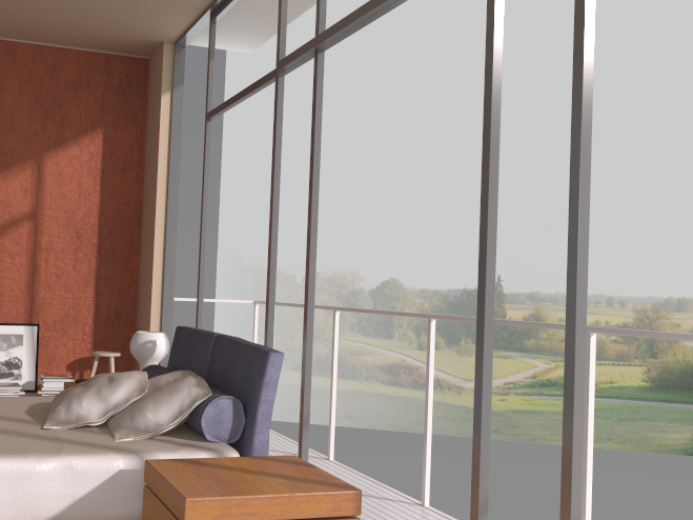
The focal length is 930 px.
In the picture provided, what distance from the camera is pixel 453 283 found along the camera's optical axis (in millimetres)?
23867

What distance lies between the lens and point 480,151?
23832 millimetres

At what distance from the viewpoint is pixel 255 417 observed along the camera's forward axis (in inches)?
143

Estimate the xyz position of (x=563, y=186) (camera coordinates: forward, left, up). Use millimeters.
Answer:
(23192, -5371, 1814)

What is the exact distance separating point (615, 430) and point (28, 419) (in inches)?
803

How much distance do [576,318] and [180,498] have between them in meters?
1.27

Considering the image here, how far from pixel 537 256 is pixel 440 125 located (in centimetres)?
420

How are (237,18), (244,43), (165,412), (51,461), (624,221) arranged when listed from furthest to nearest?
(624,221)
(244,43)
(237,18)
(165,412)
(51,461)

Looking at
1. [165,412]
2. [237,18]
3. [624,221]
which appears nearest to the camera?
[165,412]

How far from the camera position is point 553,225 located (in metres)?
23.2

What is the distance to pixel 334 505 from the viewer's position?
2.89m

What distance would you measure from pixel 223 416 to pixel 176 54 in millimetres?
4589

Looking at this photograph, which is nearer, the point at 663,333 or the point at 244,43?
the point at 663,333

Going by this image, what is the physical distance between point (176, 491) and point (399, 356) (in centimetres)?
2153

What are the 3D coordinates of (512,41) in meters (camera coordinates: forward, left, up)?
(23.72, -4.22, 5.55)

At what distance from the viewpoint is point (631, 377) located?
22.5 meters

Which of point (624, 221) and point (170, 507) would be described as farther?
point (624, 221)

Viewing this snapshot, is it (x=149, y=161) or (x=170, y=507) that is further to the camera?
(x=149, y=161)

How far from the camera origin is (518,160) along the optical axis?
2353 cm

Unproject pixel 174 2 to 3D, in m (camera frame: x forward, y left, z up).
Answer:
(6.50, 1.21, 1.80)

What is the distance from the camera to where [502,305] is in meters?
23.5

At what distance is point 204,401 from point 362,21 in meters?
1.78

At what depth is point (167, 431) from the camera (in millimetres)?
3777
